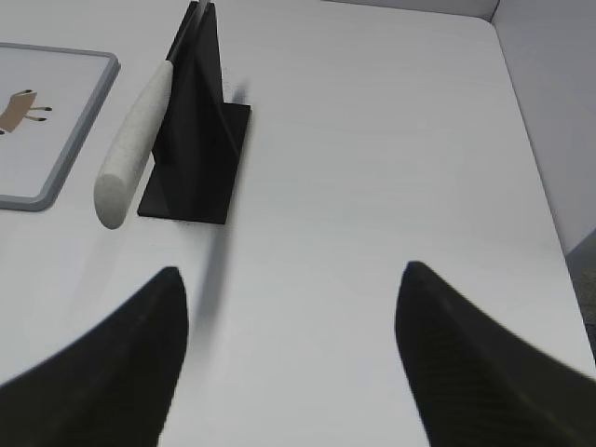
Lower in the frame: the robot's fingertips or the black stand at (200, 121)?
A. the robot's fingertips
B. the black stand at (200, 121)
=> A.
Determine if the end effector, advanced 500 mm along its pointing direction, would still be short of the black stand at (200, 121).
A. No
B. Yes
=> A.
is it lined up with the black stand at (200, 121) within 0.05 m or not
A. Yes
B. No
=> B.
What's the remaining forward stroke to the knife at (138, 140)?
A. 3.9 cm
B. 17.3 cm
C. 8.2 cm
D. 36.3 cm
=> B.
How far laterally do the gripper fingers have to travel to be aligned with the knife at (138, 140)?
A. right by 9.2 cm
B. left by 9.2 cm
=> B.
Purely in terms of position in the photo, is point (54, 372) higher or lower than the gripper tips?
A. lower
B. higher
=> A.
